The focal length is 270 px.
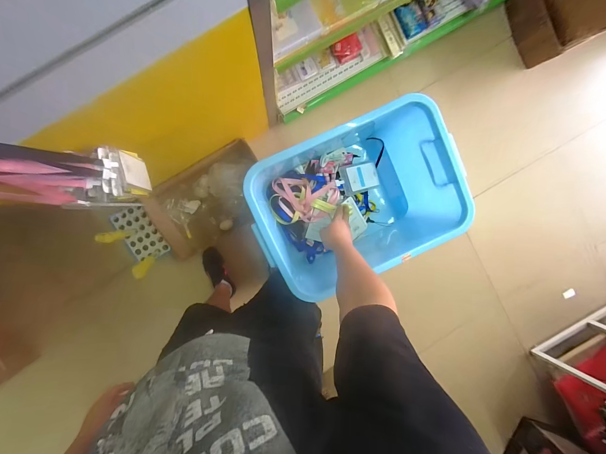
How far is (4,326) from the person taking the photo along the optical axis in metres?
1.27

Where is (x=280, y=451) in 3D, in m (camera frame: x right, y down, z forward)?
(-0.017, 0.167, 0.197)

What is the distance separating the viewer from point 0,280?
1.32 m

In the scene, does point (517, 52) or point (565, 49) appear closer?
point (565, 49)

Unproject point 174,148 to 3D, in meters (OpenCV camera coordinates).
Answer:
(-0.448, -0.274, 0.928)

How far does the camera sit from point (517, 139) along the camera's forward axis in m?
1.46

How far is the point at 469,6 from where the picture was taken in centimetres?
109.2

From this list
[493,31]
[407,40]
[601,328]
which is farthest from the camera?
[601,328]

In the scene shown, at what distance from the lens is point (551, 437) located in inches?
55.85

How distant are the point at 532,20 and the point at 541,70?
222mm

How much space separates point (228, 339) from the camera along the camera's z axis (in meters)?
0.41

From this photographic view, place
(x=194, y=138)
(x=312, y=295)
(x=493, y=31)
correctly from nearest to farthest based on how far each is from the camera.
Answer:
(x=312, y=295) → (x=194, y=138) → (x=493, y=31)

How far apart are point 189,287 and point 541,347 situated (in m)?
2.18

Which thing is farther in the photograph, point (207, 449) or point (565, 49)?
point (565, 49)

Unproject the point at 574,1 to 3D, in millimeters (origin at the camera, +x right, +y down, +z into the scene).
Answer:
(1068, -887, 1044)

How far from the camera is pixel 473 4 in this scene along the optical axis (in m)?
1.08

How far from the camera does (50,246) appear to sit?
1466 mm

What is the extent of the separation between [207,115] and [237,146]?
248mm

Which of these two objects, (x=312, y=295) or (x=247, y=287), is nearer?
(x=312, y=295)

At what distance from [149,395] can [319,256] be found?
0.60 metres

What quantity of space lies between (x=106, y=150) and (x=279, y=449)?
60.3 centimetres

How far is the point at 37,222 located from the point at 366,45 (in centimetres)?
185.0

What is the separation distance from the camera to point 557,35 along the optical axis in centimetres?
114.3
